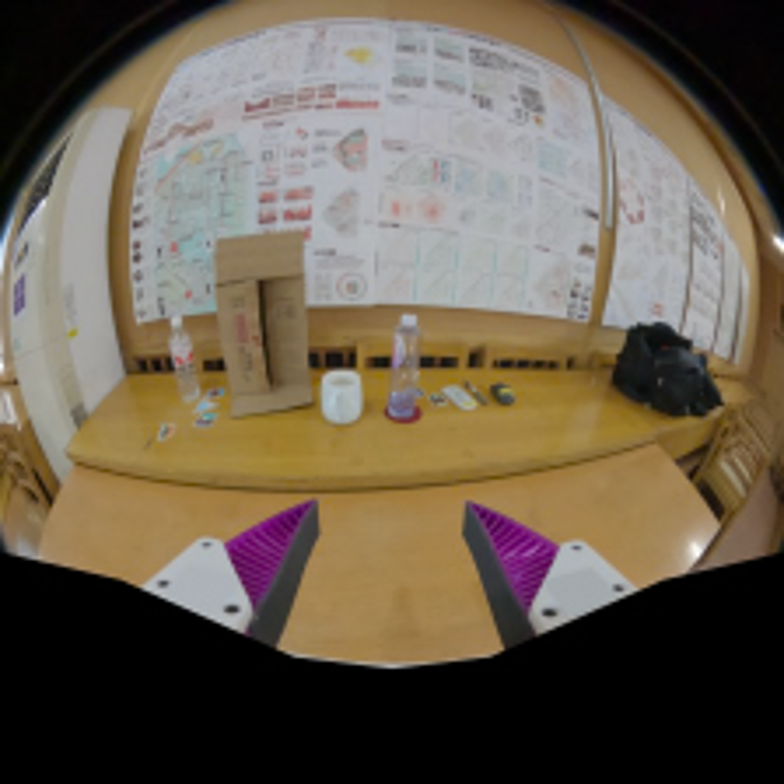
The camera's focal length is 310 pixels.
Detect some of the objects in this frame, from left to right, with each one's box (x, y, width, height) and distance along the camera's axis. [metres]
- clear plastic bottle: [168, 315, 32, 87], 0.633 m
- cardboard box: [214, 231, 98, 185], 0.617 m
- white mug: [322, 371, 42, 53], 0.619 m
- wooden chair: [357, 336, 112, 32], 0.927 m
- clear plastic bottle: [388, 315, 32, 105], 0.608 m
- wooden chair: [483, 343, 91, 28], 0.993 m

